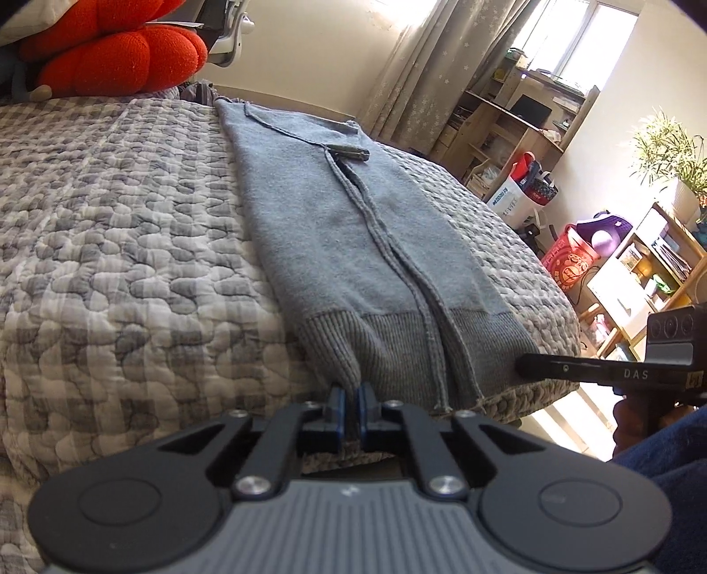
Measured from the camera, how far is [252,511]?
5.0cm

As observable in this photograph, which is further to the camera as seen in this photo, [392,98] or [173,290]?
[392,98]

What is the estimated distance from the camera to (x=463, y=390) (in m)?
0.202

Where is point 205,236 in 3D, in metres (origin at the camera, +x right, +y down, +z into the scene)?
(-0.101, -0.052, 0.212)

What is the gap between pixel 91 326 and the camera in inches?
4.98

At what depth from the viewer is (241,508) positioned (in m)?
0.051

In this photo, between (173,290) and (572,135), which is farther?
(572,135)

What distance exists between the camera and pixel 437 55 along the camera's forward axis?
1.790 m

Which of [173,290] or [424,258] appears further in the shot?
[424,258]

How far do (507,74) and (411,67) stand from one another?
0.984 metres

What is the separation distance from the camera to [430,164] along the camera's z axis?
24.53 inches

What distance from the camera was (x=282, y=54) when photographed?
1.750m

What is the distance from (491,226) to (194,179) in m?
0.440

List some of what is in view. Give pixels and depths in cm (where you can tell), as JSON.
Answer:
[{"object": "quilted bed", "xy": [124, 230], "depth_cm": 17.7}, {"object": "blue-grey knit sweater", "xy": [354, 221], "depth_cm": 28.4}, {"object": "desk", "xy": [517, 128]}]

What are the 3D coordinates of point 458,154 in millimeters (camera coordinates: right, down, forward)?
(891, -1269, 2366)

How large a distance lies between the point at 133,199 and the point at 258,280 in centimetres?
12.7

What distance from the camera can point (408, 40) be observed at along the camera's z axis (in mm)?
1665

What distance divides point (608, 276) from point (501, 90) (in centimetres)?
186.6
